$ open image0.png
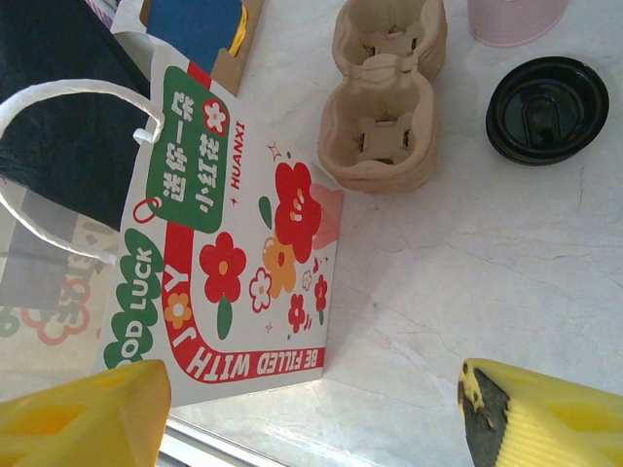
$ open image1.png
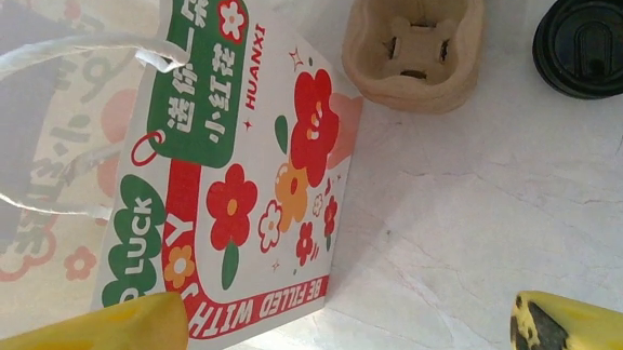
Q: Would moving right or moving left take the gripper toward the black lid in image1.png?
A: right
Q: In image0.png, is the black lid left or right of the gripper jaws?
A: right
